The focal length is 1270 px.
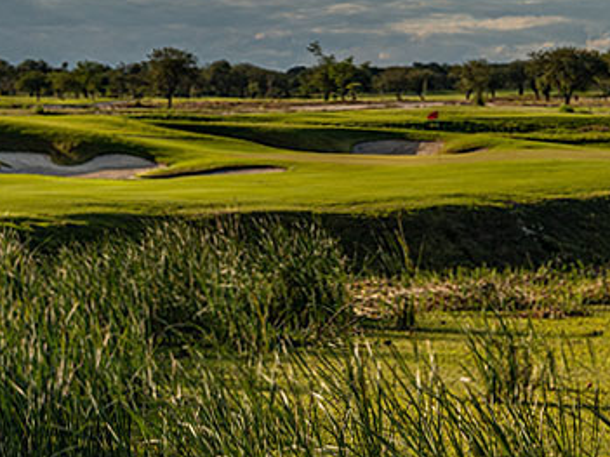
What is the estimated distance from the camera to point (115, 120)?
49416 mm

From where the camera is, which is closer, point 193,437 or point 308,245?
point 193,437

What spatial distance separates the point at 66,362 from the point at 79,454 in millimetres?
666

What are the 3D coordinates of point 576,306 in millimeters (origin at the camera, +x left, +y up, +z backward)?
(-3543, -1031, -16361)

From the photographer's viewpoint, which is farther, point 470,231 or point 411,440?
point 470,231

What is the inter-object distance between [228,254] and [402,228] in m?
7.64

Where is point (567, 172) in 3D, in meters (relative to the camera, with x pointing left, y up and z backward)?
(-5.70, 1.20, -27.13)

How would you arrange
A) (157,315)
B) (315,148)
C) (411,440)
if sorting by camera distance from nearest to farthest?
(411,440) < (157,315) < (315,148)

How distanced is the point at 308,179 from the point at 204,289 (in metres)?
13.2

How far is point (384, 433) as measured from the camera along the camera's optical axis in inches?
274

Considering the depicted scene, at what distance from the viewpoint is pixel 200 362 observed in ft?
23.6

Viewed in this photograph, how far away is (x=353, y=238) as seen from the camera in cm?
2100

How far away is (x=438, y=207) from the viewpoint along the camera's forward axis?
22410mm

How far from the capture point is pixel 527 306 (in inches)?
643

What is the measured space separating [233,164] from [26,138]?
10.3m

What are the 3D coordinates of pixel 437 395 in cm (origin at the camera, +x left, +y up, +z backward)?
(-66, -83, -631)

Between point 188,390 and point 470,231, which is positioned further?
point 470,231

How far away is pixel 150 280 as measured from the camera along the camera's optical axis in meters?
13.6

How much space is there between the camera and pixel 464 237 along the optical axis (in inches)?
859

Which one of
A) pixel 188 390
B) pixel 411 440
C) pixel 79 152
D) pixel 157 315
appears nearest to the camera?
pixel 411 440

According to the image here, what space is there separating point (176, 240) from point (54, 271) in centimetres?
270

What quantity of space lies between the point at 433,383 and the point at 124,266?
23.8 ft

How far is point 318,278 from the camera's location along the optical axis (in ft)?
49.3
